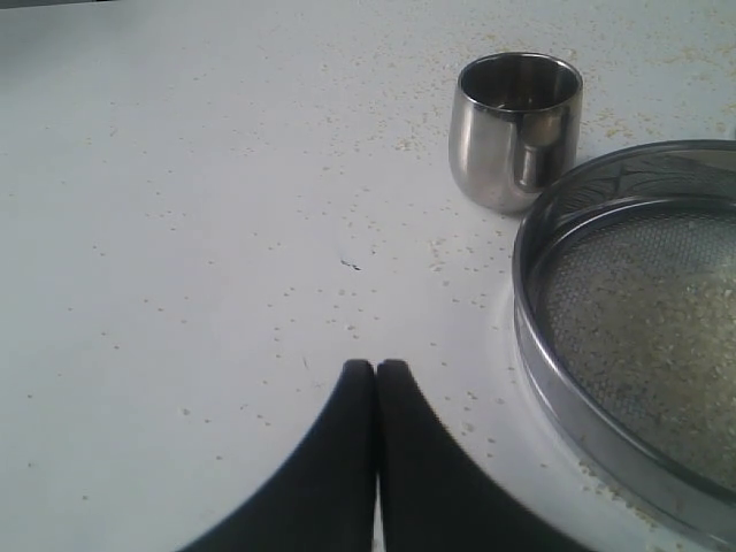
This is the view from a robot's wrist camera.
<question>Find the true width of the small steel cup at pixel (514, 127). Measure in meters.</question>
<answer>about 0.068 m</answer>
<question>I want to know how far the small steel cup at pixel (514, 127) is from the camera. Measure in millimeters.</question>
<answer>about 293 mm</answer>
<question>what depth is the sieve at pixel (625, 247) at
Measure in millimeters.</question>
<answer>about 312 mm</answer>
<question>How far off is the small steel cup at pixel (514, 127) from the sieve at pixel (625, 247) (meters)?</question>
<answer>about 0.092 m</answer>
